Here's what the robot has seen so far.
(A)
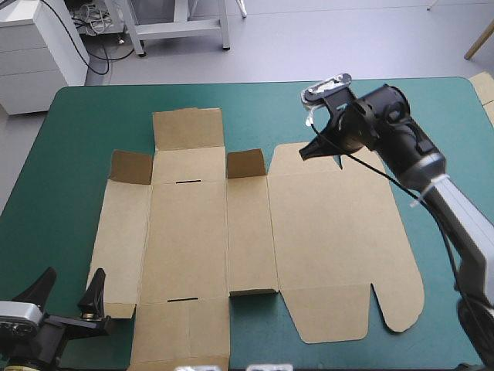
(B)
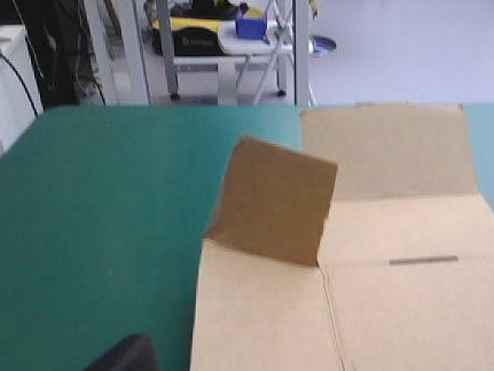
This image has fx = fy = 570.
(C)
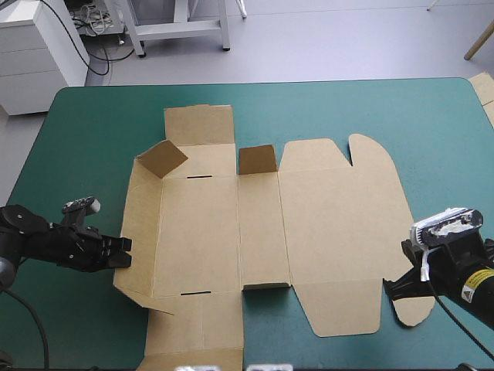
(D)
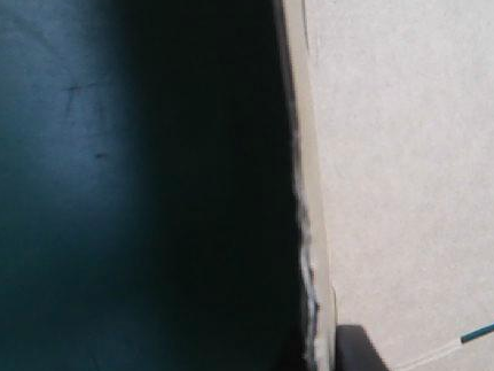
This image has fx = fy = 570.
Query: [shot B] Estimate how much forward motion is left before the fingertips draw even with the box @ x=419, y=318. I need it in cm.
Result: around 26.7 cm
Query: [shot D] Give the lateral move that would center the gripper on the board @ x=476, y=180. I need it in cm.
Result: right by 5.9 cm
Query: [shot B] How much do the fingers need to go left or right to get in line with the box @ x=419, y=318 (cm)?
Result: right by 7.3 cm
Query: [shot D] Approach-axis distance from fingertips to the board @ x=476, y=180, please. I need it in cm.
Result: around 11.0 cm
